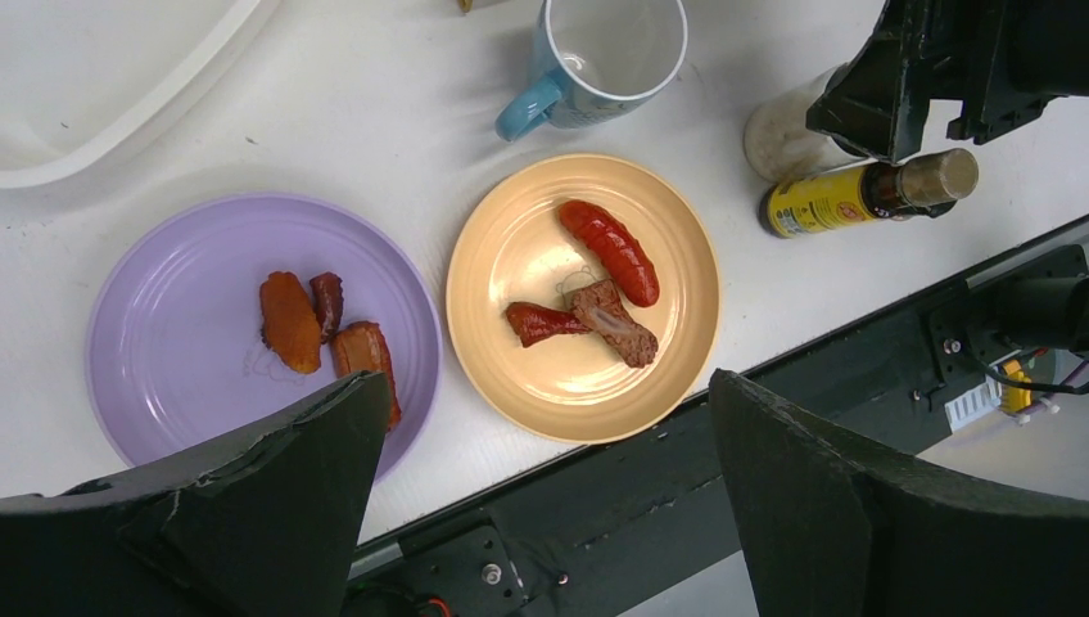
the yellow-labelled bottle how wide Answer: approx. 0.035 meters
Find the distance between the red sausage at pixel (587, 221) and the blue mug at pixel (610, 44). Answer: approx. 0.116 meters
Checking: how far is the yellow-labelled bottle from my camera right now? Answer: approx. 0.341 meters
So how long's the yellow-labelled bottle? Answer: approx. 0.151 meters
